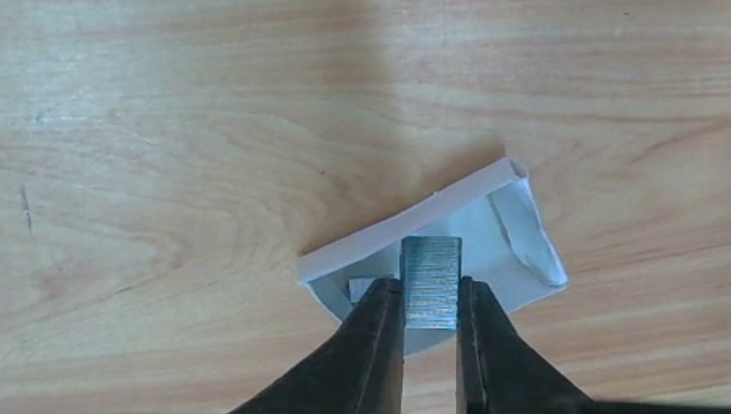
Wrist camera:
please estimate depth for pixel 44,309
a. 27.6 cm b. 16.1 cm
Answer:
b. 16.1 cm
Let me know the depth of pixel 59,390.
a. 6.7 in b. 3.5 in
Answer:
a. 6.7 in
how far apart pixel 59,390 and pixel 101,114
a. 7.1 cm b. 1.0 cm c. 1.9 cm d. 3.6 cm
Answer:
a. 7.1 cm
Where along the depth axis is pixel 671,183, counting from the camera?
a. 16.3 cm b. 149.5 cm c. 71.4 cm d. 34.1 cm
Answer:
a. 16.3 cm
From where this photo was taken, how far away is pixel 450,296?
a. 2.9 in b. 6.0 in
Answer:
b. 6.0 in
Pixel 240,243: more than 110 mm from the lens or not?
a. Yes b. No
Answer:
a. Yes
